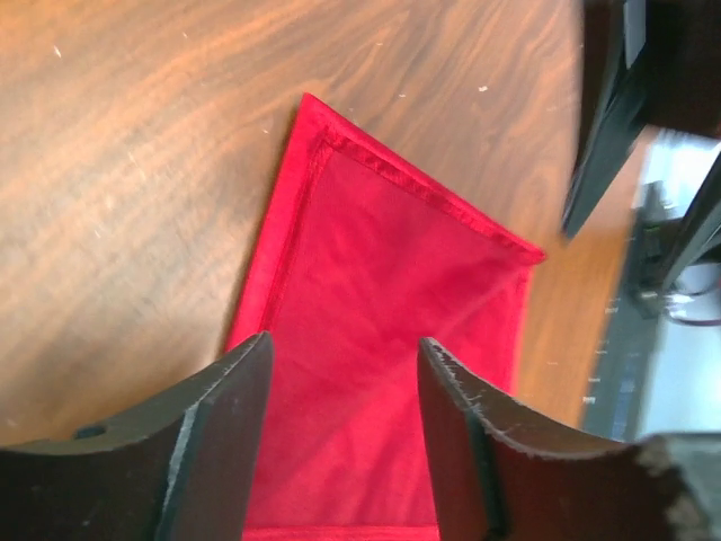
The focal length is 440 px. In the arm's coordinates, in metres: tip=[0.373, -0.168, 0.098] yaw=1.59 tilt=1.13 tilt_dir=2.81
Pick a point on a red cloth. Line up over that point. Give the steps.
Red cloth: pixel (374, 259)
Where the gripper would land: (245, 348)
Gap right in the picture ≈ 0.082 m
Gap up in the picture ≈ 0.055 m
Picture right, in the arm's axes = (cos(yaw), sin(yaw)) = (cos(1.59), sin(1.59)) = (-0.019, 1.000)
Picture up, in the arm's axes = (-sin(yaw), cos(yaw)) = (-1.000, -0.019)
Move = gap right × picture right + gap up × picture up = 0.082 × (-0.019, 1.000) + 0.055 × (-1.000, -0.019) = (-0.057, 0.081) m
Goal = tip + move = (0.373, -0.168) + (-0.057, 0.081) = (0.316, -0.087) m
Length of the move = √((-0.057)² + 0.081²) = 0.099 m
Lined up to begin with (within 0.02 m)? 0.099 ≥ 0.02, so no
